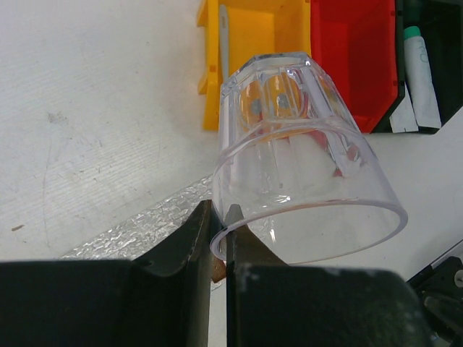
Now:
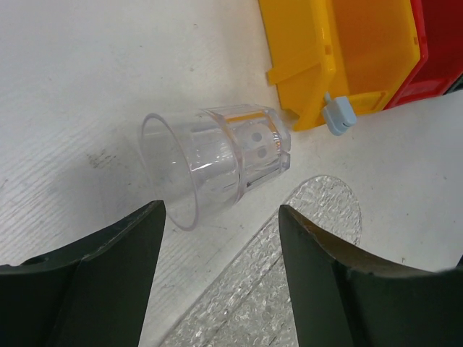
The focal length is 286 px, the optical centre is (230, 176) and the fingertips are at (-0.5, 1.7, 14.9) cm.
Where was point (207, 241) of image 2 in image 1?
[119, 194]
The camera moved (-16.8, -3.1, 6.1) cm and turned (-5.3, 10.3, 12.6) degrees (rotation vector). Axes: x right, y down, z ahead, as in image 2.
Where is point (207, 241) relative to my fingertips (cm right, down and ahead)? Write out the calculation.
In image 1: (119, 194)
Lens distortion: small
Corrected for the turn = (119, 194) rotated by (5.3, -10.3, -12.6) degrees = (60, 200)
Disparity in x = 60 - 207 = -147 px
Pixels from centre = 60 - 230 = -170 px
Depth = (focal length * move right - pixels from centre * move ahead) / disparity = (286 * (-16.8) - (-170) * 6.1) / (-147) = (-4804.8 - (-1037)) / (-147) = -3767.8 / (-147) = 25.6 cm
Right of the camera = (x - centre x) * depth / focal length = (207 - 230) * 25.6 / 286 = -2.1 cm
Down from the camera = (y - centre y) * depth / focal length = (241 - 176) * 25.6 / 286 = 5.8 cm
Offset = (right, down, depth) - fingertips = (-2.1, 5.8, 25.6) - (-0.5, 1.7, 14.9) = (-1.6, 4.1, 10.7) cm
Between the fingers? no
